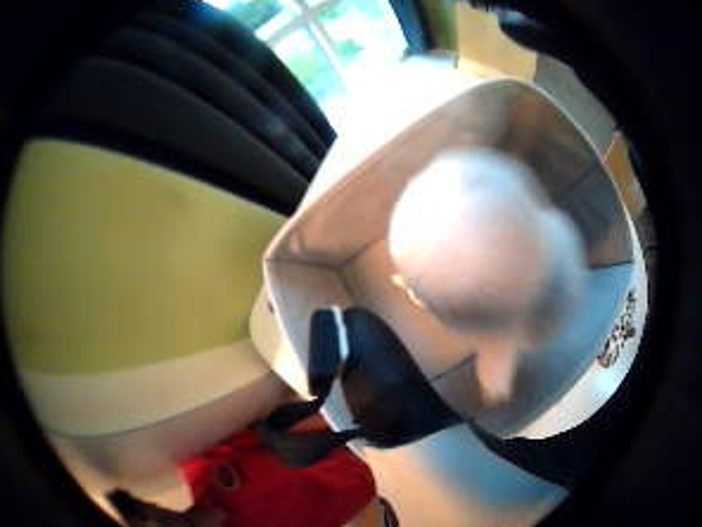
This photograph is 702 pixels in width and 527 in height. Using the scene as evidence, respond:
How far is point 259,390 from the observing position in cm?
33.7

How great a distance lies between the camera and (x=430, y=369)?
0.264 m

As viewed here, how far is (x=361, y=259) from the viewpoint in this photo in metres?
0.306

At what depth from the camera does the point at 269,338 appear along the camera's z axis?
371 millimetres

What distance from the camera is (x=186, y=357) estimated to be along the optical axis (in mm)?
267

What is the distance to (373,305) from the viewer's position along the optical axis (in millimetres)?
301

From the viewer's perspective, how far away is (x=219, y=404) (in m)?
0.239
